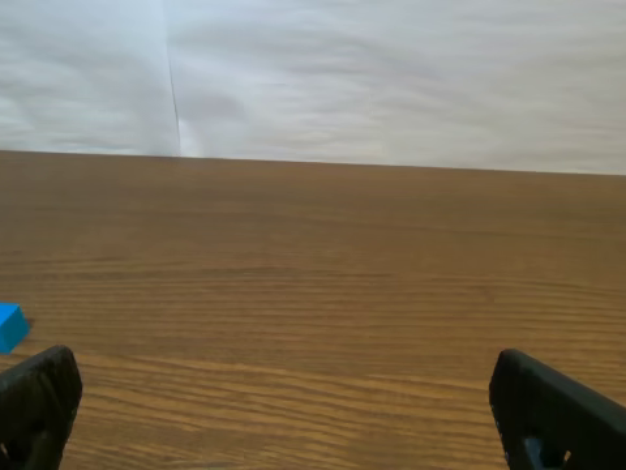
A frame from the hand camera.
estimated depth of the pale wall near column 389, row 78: 57.3 cm
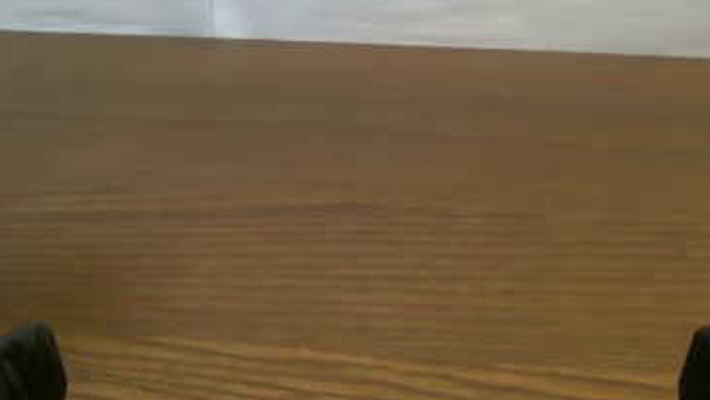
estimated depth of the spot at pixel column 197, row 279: 36.5 cm
